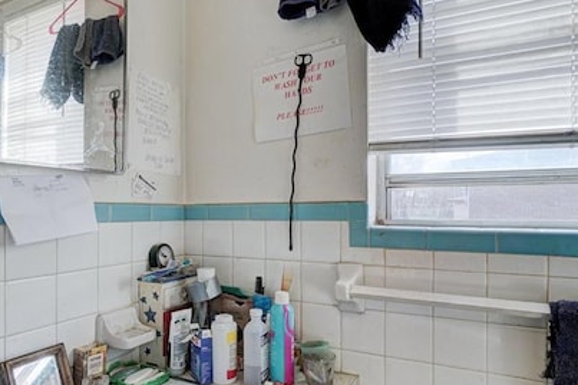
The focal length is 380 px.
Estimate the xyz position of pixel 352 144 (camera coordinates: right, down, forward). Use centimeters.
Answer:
(19, -14, 118)

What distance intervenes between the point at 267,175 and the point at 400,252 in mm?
491

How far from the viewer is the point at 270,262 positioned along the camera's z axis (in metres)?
1.24

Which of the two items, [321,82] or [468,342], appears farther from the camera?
[321,82]

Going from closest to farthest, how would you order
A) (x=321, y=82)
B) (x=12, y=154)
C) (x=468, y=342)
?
(x=12, y=154)
(x=468, y=342)
(x=321, y=82)

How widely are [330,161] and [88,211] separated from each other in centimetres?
72

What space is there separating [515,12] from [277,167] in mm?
753

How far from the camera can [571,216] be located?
3.39 feet

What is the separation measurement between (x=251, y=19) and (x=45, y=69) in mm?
684

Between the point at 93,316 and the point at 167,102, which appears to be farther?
the point at 167,102

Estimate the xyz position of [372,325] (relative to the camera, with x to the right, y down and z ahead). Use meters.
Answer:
(0.24, 0.40, 1.11)

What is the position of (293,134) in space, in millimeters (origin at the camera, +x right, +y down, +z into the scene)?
(9, -182, 1251)

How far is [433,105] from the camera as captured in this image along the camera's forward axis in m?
1.12

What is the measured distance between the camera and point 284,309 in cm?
107

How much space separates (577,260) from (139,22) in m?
1.42

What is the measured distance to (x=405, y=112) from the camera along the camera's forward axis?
114cm

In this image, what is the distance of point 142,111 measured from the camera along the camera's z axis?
1.24 m

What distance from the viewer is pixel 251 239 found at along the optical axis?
1280 millimetres

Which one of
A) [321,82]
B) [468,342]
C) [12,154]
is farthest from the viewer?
[321,82]

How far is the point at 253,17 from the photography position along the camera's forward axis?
1345 mm

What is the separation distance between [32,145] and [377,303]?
1.01m

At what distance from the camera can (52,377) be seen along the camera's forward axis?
0.87m

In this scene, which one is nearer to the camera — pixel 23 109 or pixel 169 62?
pixel 23 109
